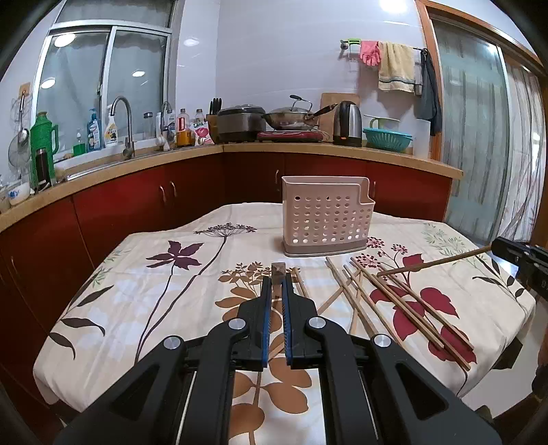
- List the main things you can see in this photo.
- There is a floral cloth, several wooden sticks, a slatted wooden box, a counter with cookware and bottles, a faucet, hanging towels and windows.
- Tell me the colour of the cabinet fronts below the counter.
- The cabinet fronts are dark red.
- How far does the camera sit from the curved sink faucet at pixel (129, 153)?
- Roughly 90.8 centimetres.
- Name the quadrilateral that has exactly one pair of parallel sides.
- A trapezoid (trapezium).
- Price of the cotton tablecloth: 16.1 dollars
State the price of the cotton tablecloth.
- The cotton tablecloth costs 16.1 dollars.
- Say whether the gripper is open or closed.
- It can't be clearly determined.
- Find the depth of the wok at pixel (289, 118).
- Roughly 100.4 centimetres.
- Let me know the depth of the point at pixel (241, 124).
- Roughly 108.7 centimetres.
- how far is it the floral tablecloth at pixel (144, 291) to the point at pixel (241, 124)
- Roughly 106.3 centimetres.
